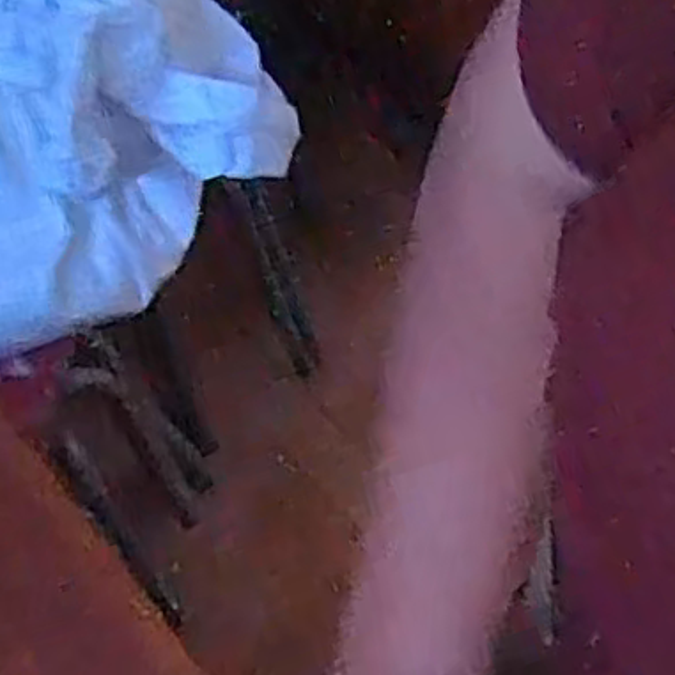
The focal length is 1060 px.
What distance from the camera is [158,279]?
825 millimetres

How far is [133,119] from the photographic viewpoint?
0.690 m

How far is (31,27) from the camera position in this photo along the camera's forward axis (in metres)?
0.721

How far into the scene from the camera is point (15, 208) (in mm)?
767

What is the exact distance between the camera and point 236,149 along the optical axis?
71.2cm

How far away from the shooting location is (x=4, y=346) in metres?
0.788

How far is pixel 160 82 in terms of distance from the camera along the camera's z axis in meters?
0.684
